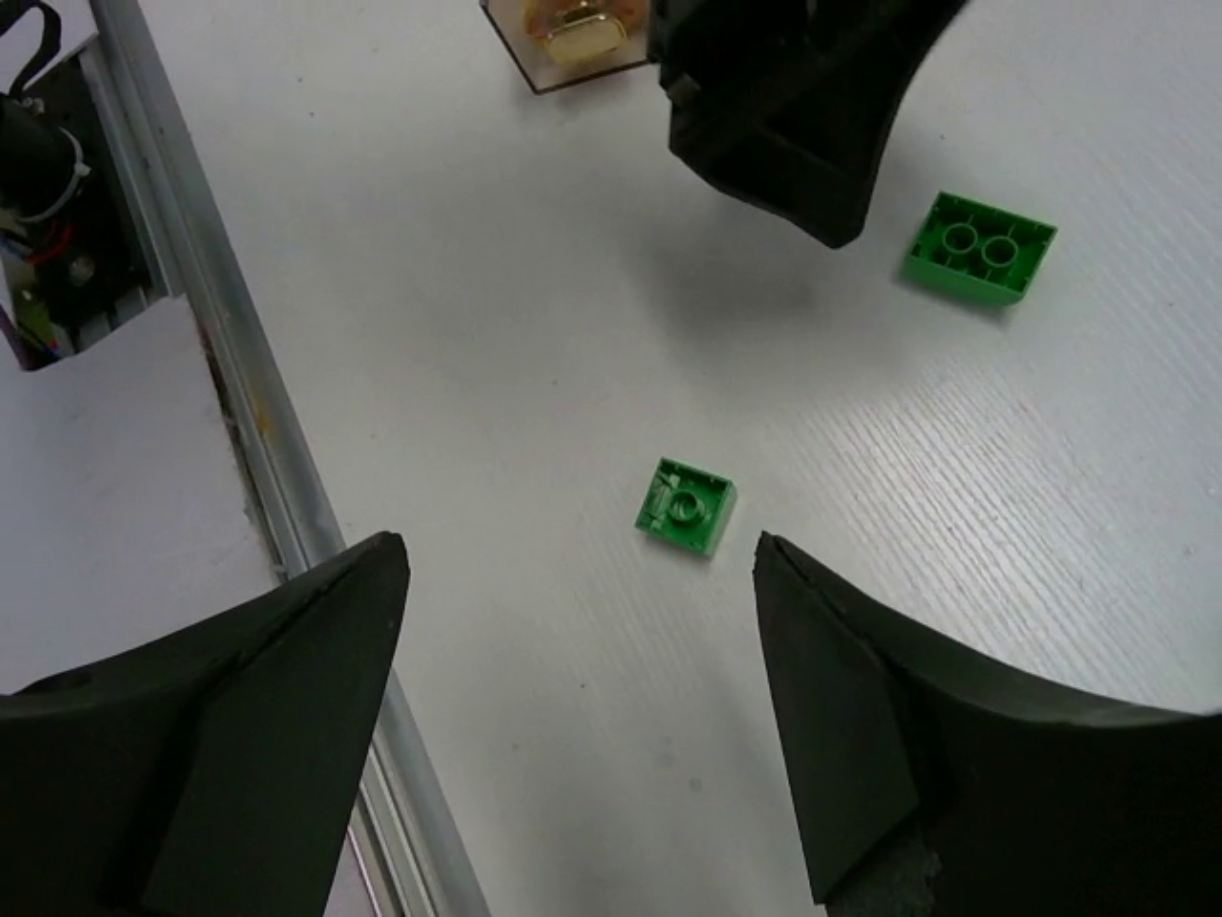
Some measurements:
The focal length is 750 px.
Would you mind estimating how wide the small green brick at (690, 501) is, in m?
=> Around 0.035 m across.
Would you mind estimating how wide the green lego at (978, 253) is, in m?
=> Around 0.047 m across.
